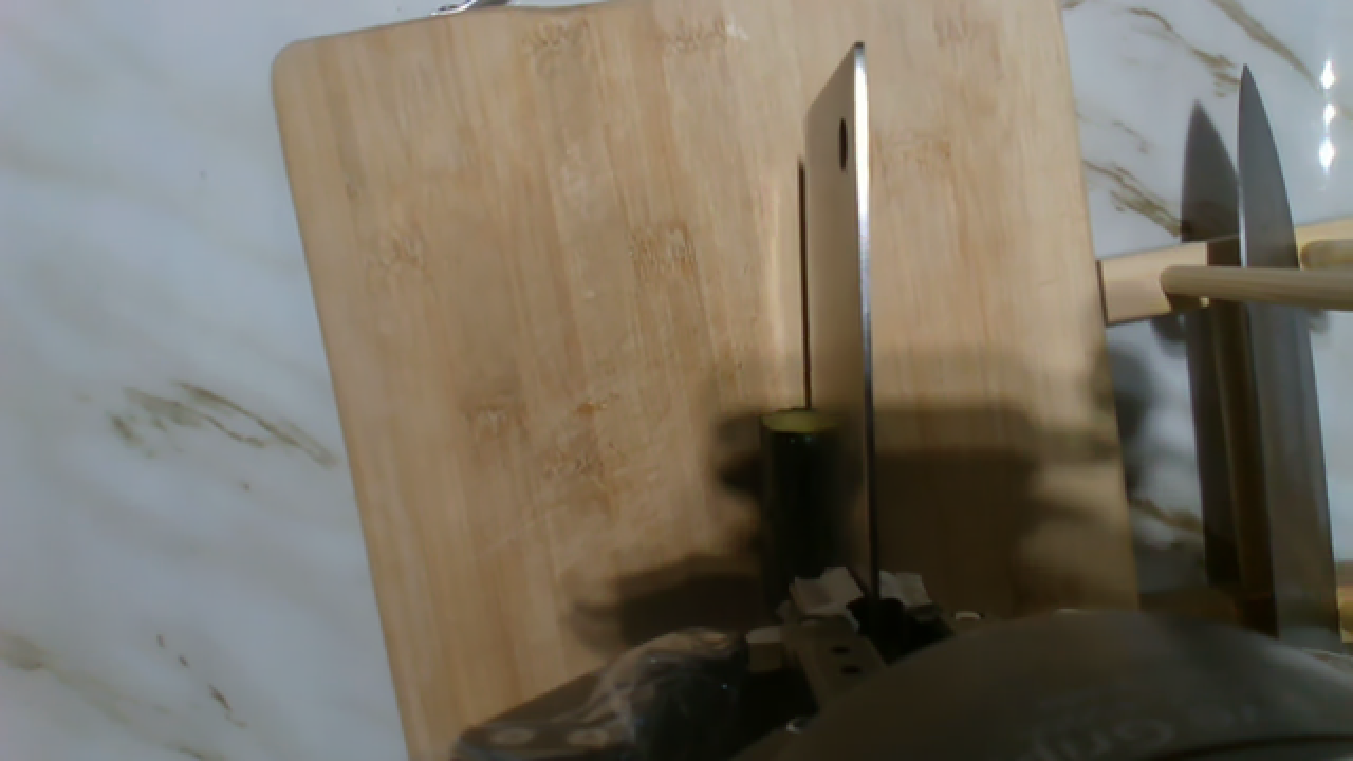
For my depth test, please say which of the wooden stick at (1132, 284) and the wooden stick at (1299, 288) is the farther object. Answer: The wooden stick at (1132, 284).
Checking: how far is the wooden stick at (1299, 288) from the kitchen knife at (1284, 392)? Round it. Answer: roughly 7 centimeters
